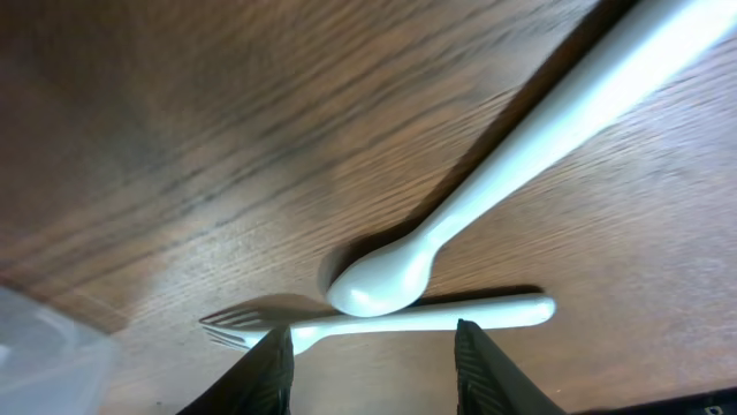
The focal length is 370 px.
Find the depth of point <559, 276>.

Looks like 15.8 cm.

Depth to point <245, 246>, please.

That's 13.8 cm.

What's nearer the camera in this picture, point <311, 175> or point <310, 243>?

Point <311, 175>, I think.

Distance from camera to point <370, 334> minus distance to point <477, 129>: what is it?

Around 8.1 cm, I think.

What distance separates point <370, 334> from point <245, 246>?

That's roughly 8.5 cm.

How distant is point <310, 243> from point <271, 156>?

Approximately 4.1 cm.

Depth of point <271, 156> from the viewer?

The depth is 11.0 cm.

What's the spatial distance between point <559, 276> and point <477, 129>?

8.8 cm

